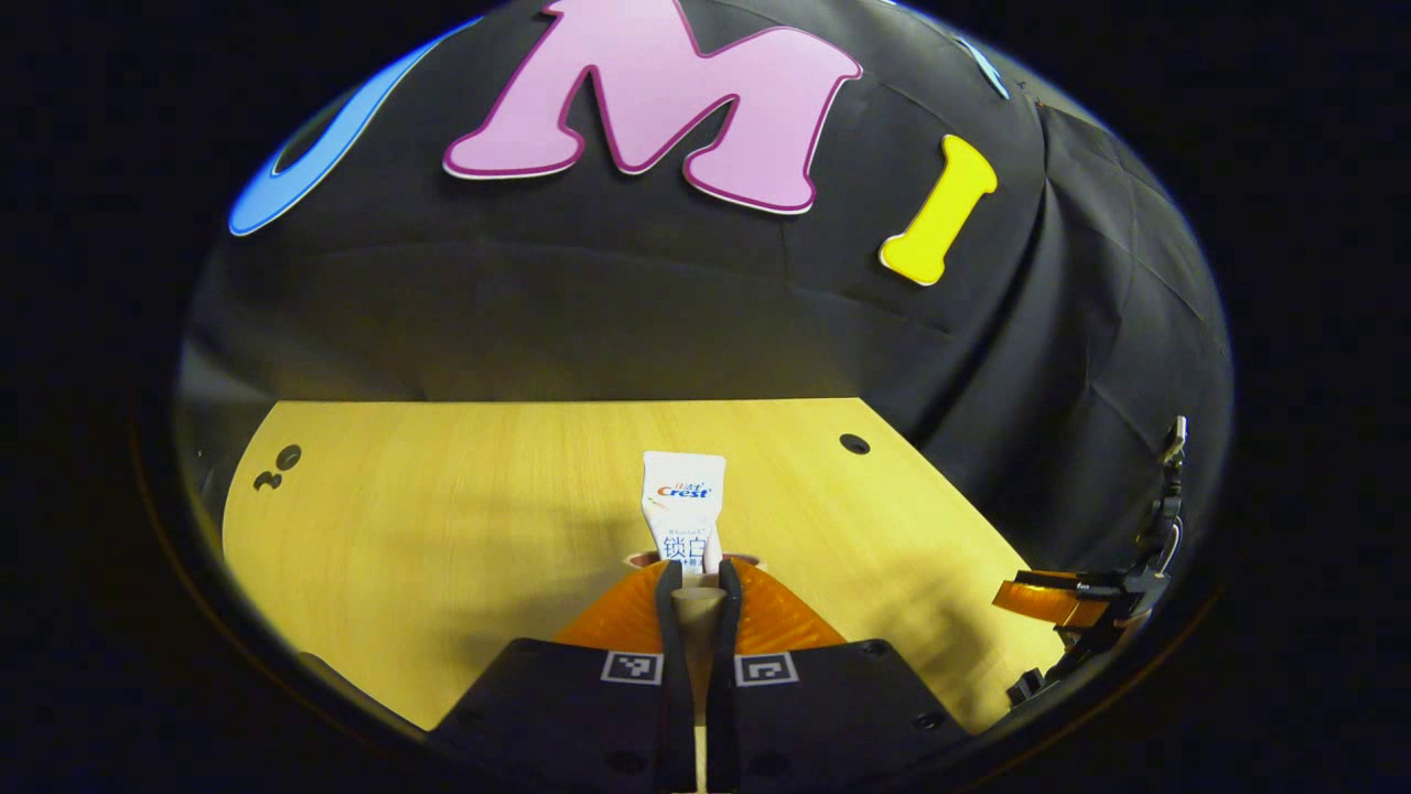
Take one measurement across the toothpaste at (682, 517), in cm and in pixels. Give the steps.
Physical span ≈ 3.3 cm
Edges: (644, 516), (717, 519)
Span in pixels = √((717 − 644)² + (519 − 516)²) = 73 px
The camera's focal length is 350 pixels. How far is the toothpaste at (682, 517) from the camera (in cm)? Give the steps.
Distance from the camera = focal length × physical span ÷ span in pixels = 350 × 3.3 ÷ 73 = 15.8 cm
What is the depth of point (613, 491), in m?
0.36
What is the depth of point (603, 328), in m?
0.39
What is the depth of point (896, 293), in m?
0.47
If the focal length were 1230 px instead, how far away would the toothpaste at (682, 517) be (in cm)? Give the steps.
Distance from the camera = focal length × physical span ÷ span in pixels = 1230 × 3.3 ÷ 73 = 55.6 cm
